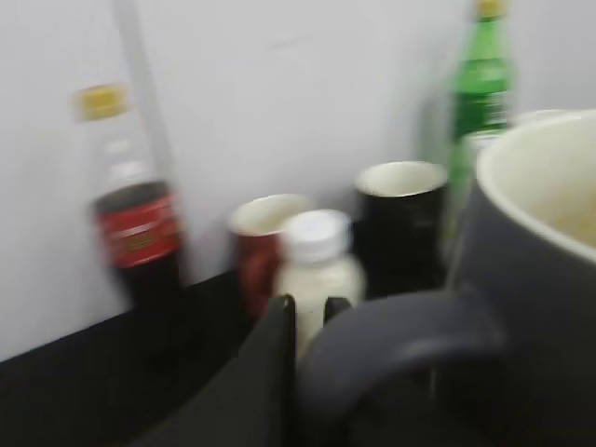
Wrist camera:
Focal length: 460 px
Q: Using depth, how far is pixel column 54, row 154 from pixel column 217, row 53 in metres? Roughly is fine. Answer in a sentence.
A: I'd say 0.17 m.
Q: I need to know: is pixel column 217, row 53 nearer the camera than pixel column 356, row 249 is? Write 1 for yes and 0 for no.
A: 1
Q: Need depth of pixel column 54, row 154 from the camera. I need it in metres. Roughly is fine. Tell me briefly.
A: 0.40 m, roughly.
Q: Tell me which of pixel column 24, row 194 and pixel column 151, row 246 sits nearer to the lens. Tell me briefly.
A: Pixel column 151, row 246.
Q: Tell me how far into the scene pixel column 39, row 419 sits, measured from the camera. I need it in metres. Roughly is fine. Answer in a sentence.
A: Its depth is about 0.37 m.
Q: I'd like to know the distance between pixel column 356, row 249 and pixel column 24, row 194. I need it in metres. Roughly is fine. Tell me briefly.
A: Best guess: 0.33 m.
